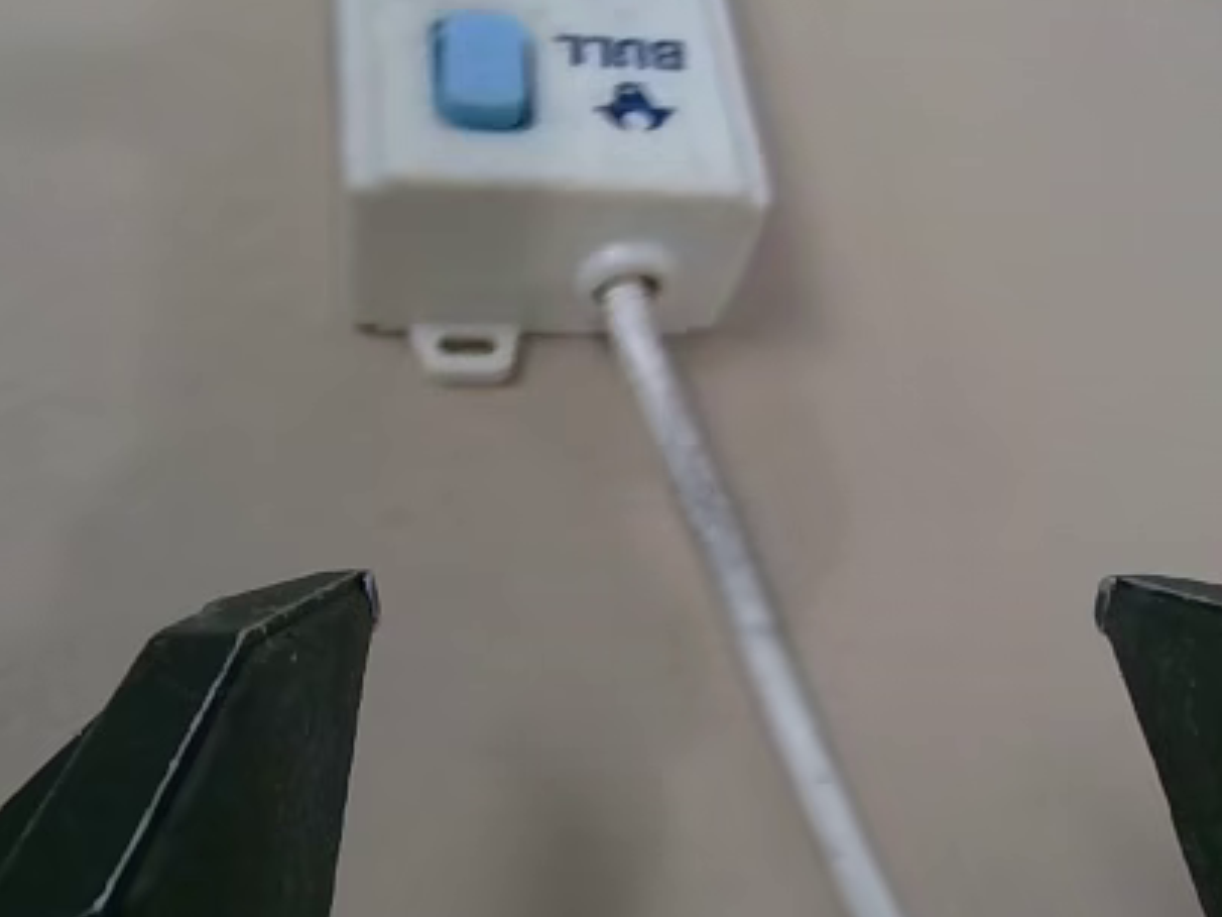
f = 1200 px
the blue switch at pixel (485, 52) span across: 1.3 cm.
